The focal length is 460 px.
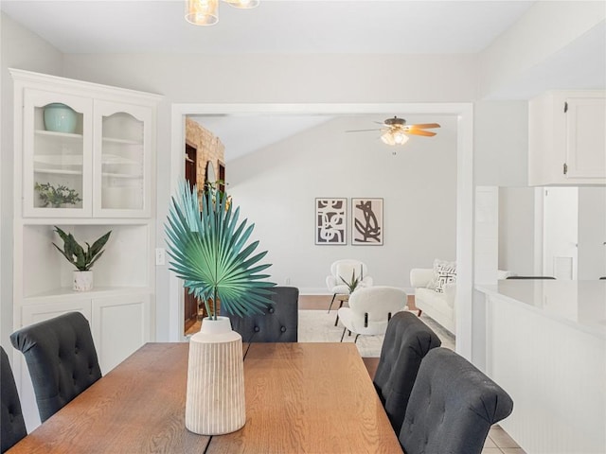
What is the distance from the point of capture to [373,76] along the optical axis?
10.3 feet

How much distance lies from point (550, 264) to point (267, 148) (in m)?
6.00

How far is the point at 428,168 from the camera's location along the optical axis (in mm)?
8898

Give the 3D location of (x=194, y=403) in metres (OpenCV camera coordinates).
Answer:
(-0.30, 0.49, 1.27)

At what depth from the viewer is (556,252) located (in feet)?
12.6

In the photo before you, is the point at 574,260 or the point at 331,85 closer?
the point at 331,85

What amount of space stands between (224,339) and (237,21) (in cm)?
201

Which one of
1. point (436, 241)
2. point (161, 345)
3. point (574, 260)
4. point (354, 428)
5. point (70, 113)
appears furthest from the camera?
point (436, 241)

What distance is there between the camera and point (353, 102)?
3.12m

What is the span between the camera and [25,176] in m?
2.68

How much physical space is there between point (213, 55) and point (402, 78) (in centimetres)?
131

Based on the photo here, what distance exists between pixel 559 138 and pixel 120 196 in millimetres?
2816

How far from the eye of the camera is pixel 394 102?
313 centimetres

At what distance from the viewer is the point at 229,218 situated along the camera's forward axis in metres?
1.28

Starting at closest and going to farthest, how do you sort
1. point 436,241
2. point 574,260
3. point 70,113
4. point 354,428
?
point 354,428, point 70,113, point 574,260, point 436,241

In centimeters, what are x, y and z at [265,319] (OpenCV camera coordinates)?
(-21, 51, 254)

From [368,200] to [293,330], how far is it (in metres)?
6.51

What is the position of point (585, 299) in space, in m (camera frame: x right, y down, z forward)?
(1.50, 0.38, 2.43)

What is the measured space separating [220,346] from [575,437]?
5.40 feet

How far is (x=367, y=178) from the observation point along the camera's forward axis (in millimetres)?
8859

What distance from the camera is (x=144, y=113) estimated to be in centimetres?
307

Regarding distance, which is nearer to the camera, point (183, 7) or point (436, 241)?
point (183, 7)

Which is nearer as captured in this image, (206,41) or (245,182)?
(206,41)
